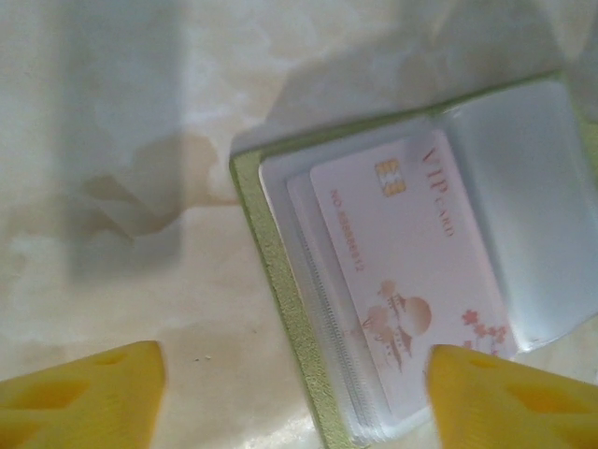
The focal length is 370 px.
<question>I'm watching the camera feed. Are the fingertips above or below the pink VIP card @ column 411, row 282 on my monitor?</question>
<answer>below</answer>
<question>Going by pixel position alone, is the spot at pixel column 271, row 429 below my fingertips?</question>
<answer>yes</answer>
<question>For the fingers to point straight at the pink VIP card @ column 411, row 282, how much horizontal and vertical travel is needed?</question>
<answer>right: 39 mm and up: 0 mm</answer>
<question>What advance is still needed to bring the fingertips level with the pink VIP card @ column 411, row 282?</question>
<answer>36 mm</answer>
